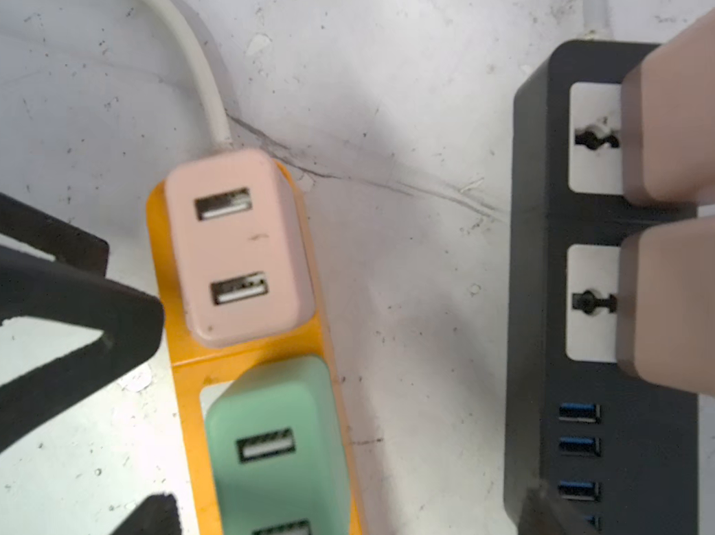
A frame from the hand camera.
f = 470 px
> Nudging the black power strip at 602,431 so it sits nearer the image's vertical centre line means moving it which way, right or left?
Left.
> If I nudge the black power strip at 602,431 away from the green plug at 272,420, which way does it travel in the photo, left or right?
Right.
